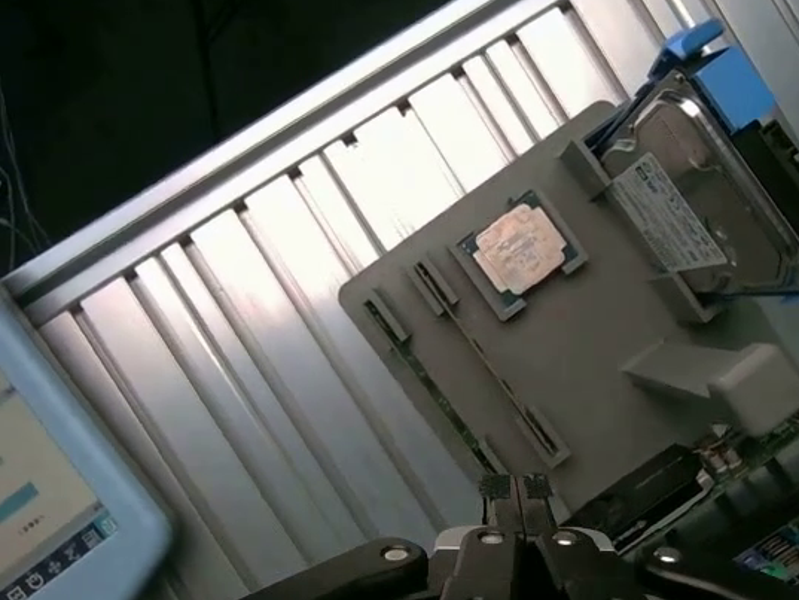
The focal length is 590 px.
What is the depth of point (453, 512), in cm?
36.4
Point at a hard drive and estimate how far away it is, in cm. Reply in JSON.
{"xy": [728, 210], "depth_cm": 23.5}
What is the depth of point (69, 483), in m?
0.333
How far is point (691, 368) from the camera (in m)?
0.289
